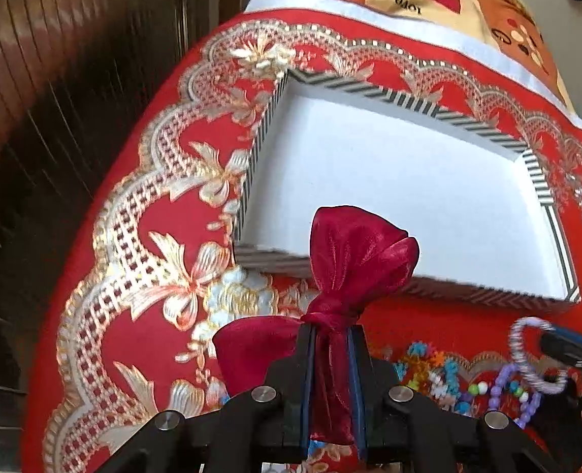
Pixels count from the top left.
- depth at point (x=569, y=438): 0.142 m
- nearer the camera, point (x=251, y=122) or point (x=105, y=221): point (x=105, y=221)
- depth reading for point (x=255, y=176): 0.247 m
